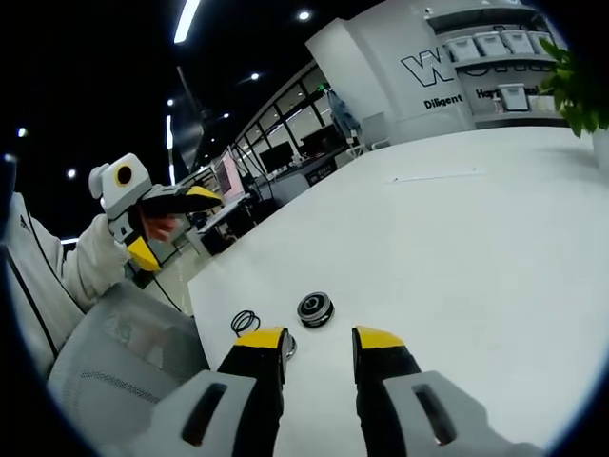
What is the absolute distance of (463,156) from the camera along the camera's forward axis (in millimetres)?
435

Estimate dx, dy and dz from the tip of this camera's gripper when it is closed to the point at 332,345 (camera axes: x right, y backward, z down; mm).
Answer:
(14, -59, 52)

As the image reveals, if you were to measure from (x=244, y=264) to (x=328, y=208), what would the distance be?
0.274 m

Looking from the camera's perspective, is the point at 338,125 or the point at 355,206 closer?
the point at 355,206

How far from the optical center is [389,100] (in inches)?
75.14

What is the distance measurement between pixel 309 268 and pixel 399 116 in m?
2.435

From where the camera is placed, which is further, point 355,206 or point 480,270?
point 355,206

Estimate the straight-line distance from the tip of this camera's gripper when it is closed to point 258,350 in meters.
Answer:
0.058

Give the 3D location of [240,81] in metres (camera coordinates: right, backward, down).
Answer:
(-1.339, -2.663, -2.731)

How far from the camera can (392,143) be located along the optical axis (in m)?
2.065

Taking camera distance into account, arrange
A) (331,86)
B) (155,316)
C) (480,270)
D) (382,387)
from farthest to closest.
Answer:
(331,86) > (155,316) > (480,270) > (382,387)

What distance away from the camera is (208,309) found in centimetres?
36.3

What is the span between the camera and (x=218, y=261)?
2.038ft

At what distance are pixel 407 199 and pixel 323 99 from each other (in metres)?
3.704

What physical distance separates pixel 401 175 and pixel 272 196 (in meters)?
2.331

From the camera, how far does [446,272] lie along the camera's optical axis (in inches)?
7.37

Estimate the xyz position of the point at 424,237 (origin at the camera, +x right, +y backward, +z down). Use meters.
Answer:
(0.157, -0.259, 0.005)

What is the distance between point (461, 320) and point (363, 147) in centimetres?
260.8

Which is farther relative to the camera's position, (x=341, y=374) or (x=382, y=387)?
(x=341, y=374)

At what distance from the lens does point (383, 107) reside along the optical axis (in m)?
1.983

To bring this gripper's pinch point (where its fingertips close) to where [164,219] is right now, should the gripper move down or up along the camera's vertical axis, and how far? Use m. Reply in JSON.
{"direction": "up", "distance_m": 0.082}

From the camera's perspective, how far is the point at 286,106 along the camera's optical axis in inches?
145.70

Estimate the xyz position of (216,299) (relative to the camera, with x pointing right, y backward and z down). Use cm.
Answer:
(-21.6, -38.8, 14.4)

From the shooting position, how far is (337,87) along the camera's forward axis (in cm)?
215.7

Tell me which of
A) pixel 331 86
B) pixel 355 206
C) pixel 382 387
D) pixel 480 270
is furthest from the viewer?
pixel 331 86

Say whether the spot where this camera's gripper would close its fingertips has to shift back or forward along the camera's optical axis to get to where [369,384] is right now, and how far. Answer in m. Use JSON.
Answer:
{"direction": "back", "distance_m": 0.067}

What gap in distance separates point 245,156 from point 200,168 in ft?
4.747
